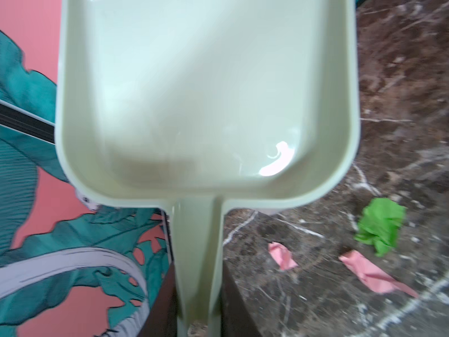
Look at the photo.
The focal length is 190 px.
1. Printed on a clear overhead transparency and flipped over, which side of the dustpan would the pink torn paper scrap seen at (372, 276) show up on, left or right?
Left
2. From the camera's viewpoint, on which side of the pink torn paper scrap seen at (372, 276) is the dustpan located: right or left?
Left
3. If this photo were printed as a transparency, would the green scrap seen at (384, 214) appear on the left or right when viewed face-down?
Left
